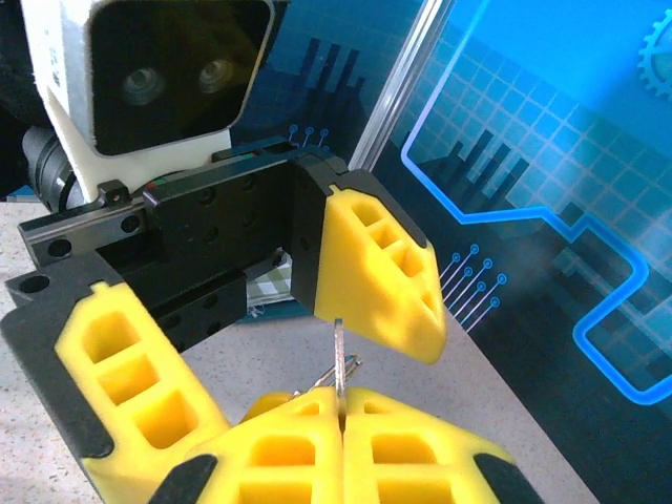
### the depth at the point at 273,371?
about 54.0cm

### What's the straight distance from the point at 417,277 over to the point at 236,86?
about 8.0cm

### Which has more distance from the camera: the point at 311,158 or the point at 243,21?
the point at 311,158

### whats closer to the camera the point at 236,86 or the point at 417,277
the point at 236,86

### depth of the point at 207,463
about 6.2cm

